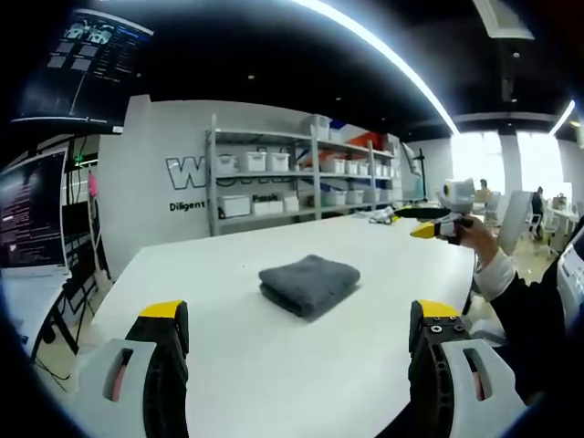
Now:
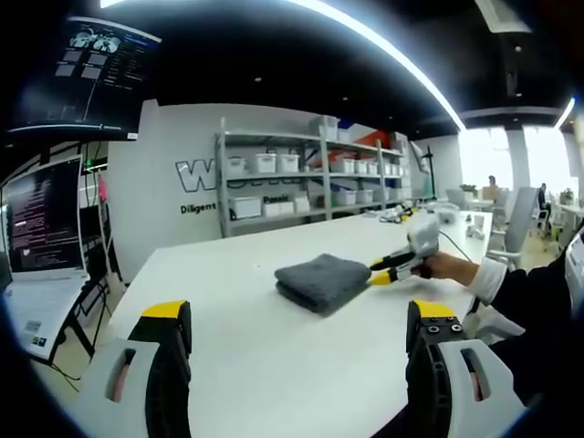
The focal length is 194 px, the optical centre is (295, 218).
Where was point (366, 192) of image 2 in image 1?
[356, 193]
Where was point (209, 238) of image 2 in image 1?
[197, 237]
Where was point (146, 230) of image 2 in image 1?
[135, 227]
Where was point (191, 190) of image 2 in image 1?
[180, 187]
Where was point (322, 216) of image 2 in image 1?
[311, 216]
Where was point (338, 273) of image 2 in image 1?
[325, 275]
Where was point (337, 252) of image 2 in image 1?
[324, 253]
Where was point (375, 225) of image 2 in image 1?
[364, 226]
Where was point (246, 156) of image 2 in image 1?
[237, 154]
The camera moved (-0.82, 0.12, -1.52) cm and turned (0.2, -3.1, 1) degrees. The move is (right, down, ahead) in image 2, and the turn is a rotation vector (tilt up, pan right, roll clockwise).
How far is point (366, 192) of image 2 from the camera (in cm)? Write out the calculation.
Match in image 1: (356, 193)
Lens distortion: small
With the camera's turn undone = (356, 193) rotated by (-0.2, 3.1, -1) degrees = (367, 192)
Parallax in x = 367 - 366 = 1 px, too small to triangulate
Depth ≈ 368.3 cm
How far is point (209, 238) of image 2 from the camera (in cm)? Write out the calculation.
Match in image 1: (197, 237)
Lens distortion: too large to triangulate
Depth ≈ 275.9 cm
